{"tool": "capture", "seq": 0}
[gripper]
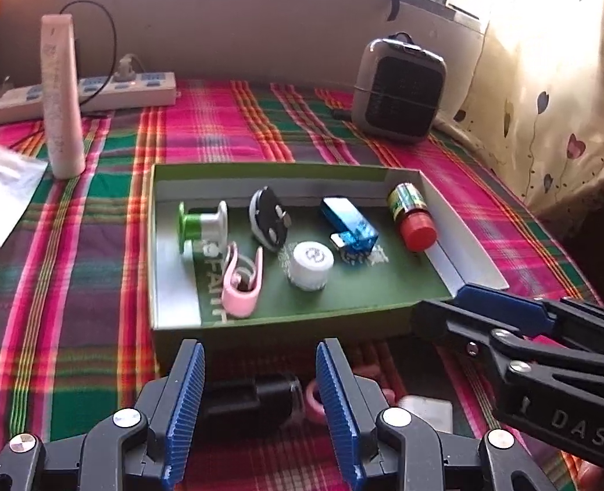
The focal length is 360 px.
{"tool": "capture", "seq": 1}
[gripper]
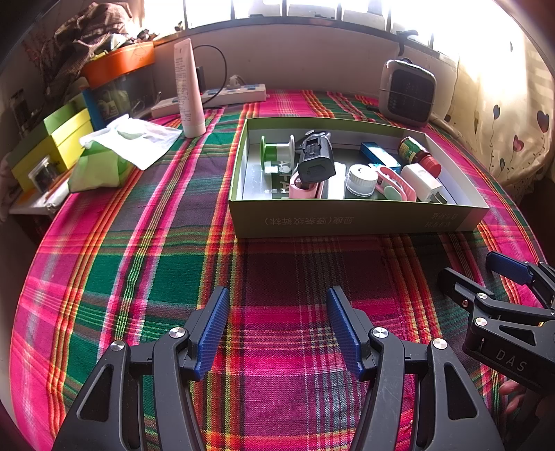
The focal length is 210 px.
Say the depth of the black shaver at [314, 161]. 5.6 inches
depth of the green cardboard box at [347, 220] 5.4 inches
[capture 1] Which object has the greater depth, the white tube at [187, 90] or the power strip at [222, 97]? the power strip
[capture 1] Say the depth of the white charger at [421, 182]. 6.6 inches
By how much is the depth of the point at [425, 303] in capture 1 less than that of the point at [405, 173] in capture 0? 8.1 inches
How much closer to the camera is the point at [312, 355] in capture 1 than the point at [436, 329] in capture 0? 1.9 inches
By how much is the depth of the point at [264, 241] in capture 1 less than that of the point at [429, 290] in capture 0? 4.4 inches
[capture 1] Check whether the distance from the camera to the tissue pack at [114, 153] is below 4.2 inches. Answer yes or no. no
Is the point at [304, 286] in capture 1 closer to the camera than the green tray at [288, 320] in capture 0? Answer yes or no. yes
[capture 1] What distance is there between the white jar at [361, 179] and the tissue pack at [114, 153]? 9.9 inches
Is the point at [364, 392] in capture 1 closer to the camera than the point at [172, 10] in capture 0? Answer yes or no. yes
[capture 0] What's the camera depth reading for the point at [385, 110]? 17.1 inches
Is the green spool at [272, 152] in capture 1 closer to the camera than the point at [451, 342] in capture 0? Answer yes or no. no
